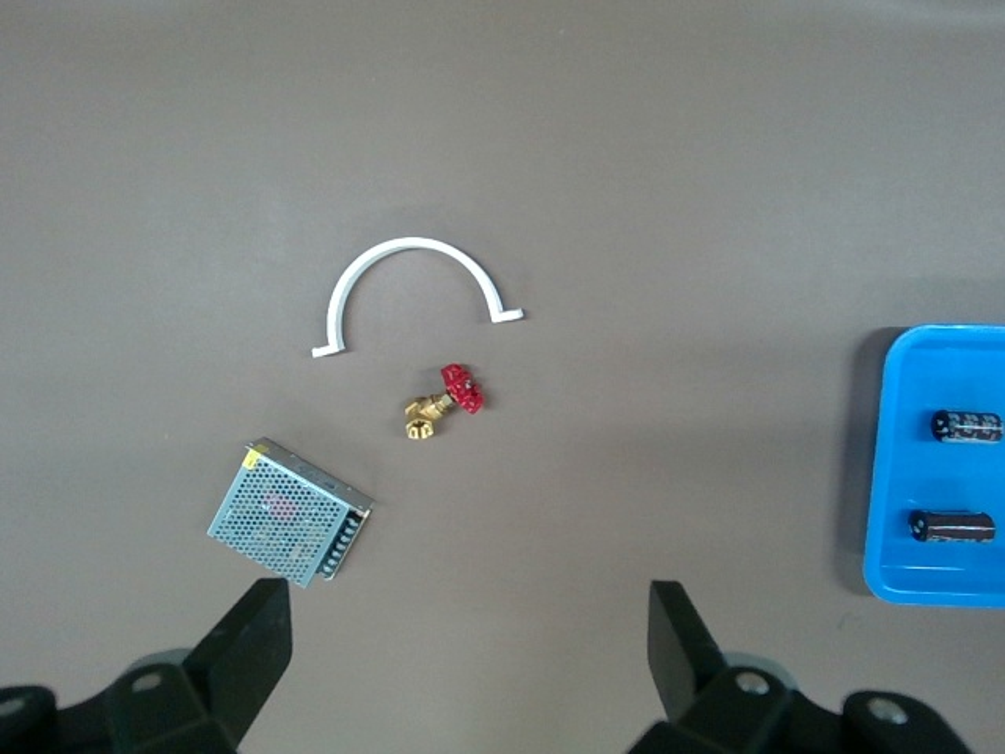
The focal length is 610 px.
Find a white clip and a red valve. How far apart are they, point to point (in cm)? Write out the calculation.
White clip: at (336, 307), depth ≈ 56.8 cm
Red valve: at (459, 380), depth ≈ 55.1 cm
Difference in the image plane ≈ 13.5 cm
Depth difference = 56.8 - 55.1 = 1.7 cm
Straight-line distance = √(difference in the image plane² + depth difference²) = √(13.5² + 1.7²) = 13.6 cm
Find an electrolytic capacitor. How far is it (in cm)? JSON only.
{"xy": [930, 525], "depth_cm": 56.2}
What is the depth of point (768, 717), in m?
0.10
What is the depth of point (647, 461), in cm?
59.3
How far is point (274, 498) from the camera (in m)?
0.58
